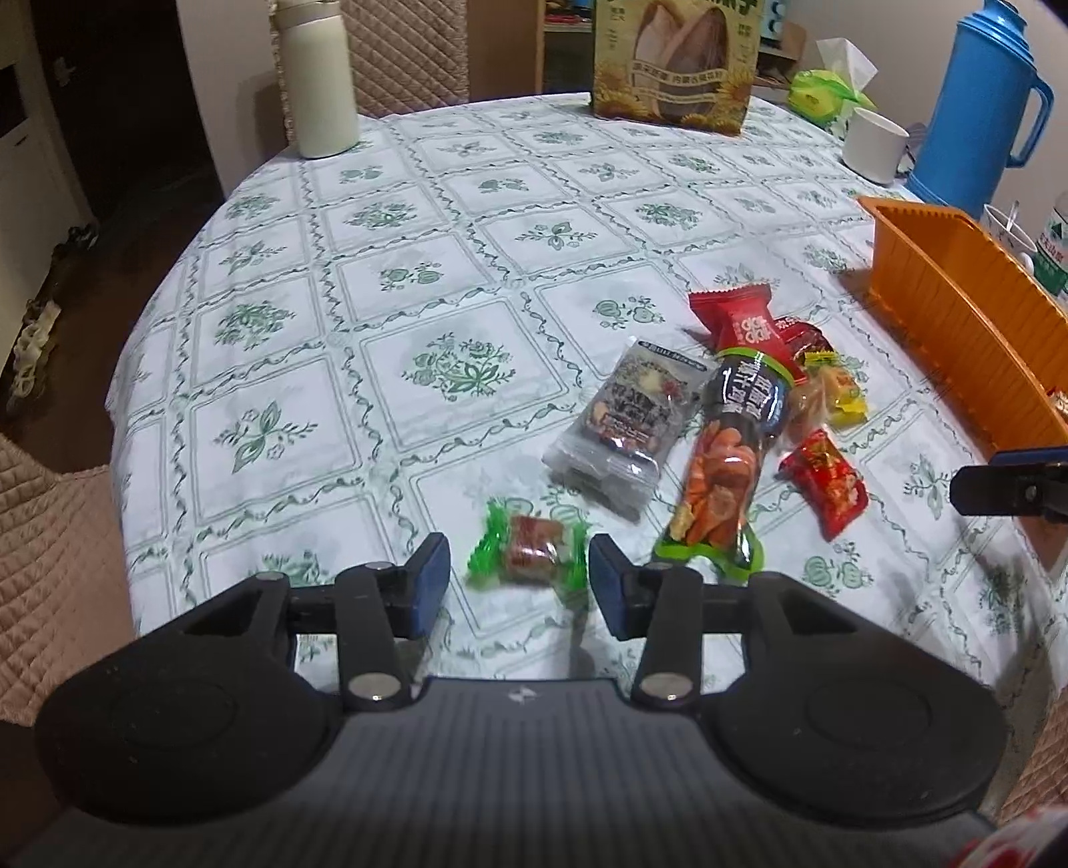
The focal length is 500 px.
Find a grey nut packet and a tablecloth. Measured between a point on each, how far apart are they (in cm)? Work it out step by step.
Grey nut packet: pixel (624, 420), depth ≈ 19.9 cm
Tablecloth: pixel (400, 280), depth ≈ 28.9 cm
Gap across the image ≈ 14.3 cm
Depth gap = 28.9 − 19.9 = 9.0 cm
Distance = √(gap across the image² + depth gap²) = √(14.3² + 9.0²) = 16.9 cm
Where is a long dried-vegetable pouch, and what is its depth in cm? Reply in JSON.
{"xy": [724, 467], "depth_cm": 18.1}
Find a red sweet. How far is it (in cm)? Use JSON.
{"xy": [828, 484], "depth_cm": 19.0}
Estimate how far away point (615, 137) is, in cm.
44.8
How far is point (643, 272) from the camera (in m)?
0.296
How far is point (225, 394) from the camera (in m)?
0.232
